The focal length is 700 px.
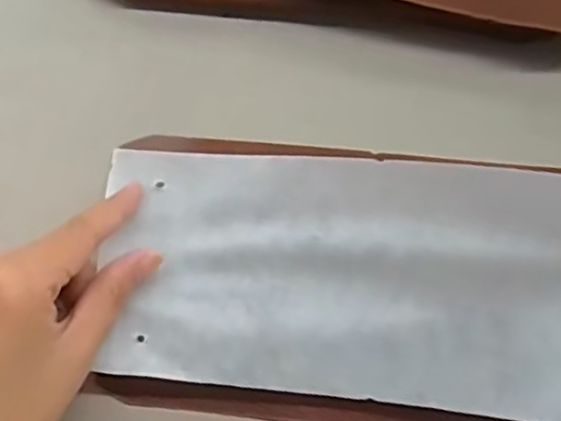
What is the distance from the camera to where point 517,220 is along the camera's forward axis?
0.326 m

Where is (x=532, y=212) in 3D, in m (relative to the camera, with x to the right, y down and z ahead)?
(0.104, 0.000, 0.324)

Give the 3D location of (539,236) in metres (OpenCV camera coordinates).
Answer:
(0.106, 0.010, 0.325)

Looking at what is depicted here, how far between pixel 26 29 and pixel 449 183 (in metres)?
0.221

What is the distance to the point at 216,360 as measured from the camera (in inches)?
12.52

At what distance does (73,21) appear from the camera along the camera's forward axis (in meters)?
0.351

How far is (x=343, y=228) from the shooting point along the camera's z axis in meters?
0.334

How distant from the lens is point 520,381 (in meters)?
0.325

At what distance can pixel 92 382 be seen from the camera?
320 millimetres

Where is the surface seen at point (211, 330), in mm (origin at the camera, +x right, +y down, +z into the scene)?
(-32, 54, 321)

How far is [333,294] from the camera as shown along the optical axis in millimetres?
330

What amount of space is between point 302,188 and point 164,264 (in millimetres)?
74

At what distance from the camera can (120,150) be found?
0.345 m

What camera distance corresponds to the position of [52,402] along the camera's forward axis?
281 millimetres

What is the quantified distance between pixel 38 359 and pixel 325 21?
225 mm

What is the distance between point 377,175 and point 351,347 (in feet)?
0.256

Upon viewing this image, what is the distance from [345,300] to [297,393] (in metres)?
0.046
